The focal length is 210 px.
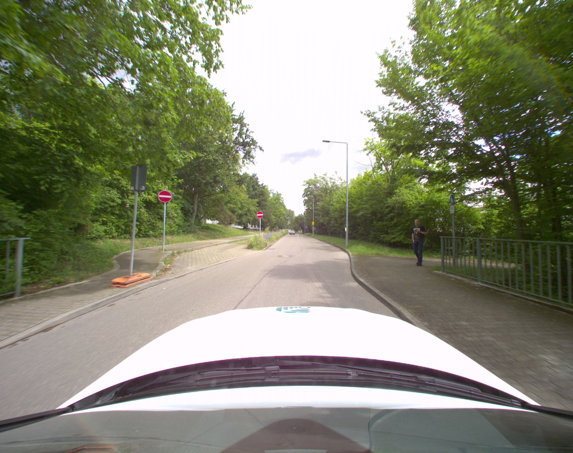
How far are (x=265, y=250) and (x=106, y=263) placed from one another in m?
8.87

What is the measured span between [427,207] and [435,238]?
8.88 ft

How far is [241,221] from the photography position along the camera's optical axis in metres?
53.6

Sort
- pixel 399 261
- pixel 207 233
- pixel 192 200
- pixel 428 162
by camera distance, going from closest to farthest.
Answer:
pixel 428 162
pixel 399 261
pixel 192 200
pixel 207 233

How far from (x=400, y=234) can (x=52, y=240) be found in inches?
602

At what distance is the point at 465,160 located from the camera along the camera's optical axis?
21.4 feet

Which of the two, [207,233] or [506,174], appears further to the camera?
[207,233]

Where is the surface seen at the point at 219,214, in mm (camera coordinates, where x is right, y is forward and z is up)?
(-9393, 28508, 1345)

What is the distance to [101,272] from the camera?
20.3 ft

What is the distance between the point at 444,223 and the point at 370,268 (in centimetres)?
984

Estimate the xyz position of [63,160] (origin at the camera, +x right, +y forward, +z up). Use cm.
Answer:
(-616, 581, 172)

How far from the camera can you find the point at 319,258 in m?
11.0

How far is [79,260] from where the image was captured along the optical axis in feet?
23.9

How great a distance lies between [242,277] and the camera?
675cm

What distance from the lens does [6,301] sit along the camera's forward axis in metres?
3.88

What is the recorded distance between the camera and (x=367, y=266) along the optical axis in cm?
796

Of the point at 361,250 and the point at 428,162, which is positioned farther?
the point at 361,250

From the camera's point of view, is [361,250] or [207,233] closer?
[361,250]

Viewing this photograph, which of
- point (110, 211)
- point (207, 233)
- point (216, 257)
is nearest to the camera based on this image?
point (216, 257)

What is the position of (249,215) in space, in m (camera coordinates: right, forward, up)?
(-10.50, 54.27, 2.37)

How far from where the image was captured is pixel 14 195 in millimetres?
3812

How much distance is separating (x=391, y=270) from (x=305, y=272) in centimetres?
287

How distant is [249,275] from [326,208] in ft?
99.4
